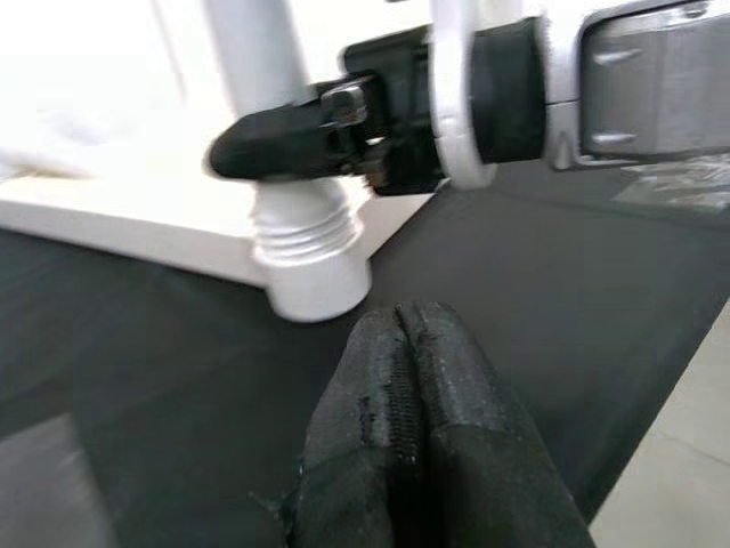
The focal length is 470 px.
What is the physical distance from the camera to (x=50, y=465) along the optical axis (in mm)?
240

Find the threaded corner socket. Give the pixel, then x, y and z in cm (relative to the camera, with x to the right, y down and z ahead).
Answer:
(306, 244), at (-3.5, -1.6, 26.1)

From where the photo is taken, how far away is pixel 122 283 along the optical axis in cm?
38.8

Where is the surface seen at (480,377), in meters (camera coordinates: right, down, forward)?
(0.017, 0.015, 0.068)

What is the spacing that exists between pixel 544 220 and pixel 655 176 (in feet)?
0.394

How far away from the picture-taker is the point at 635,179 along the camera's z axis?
0.393 m

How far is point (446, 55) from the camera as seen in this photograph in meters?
0.158

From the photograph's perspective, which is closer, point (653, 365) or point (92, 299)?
point (653, 365)

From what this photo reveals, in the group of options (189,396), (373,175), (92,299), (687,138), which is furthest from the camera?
(92,299)

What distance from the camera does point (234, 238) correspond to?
32.5 cm

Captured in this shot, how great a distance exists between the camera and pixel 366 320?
8.4 centimetres

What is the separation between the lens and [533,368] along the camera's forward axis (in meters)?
0.233

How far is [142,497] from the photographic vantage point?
21.0 centimetres

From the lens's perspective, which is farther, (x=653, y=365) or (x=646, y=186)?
(x=646, y=186)

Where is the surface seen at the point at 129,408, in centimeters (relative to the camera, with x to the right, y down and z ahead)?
(-13.7, 7.8, 26.5)

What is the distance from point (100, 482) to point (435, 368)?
22.5 centimetres

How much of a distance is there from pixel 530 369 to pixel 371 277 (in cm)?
12.9

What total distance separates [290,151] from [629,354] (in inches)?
7.50
